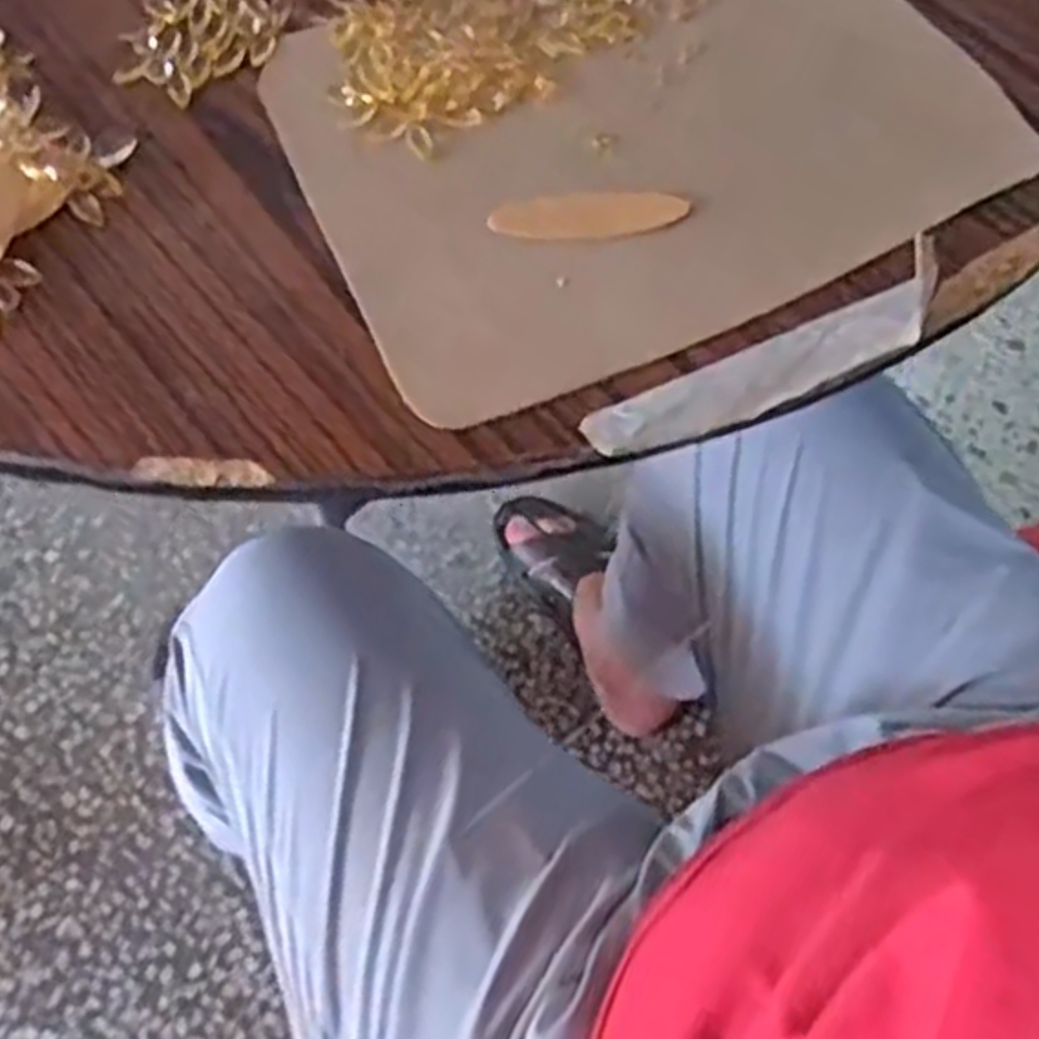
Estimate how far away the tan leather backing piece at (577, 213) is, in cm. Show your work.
Edge pixels: (487, 221), (691, 212)
Real span ≈ 7.3 cm
Span in pixels = √((691 - 487)² + (221 - 212)²) = 204 px
Focal length ≈ 1150 px
Depth = focal length · real span / span in pixels = 1150 · 7.3 / 204 = 41.2 cm
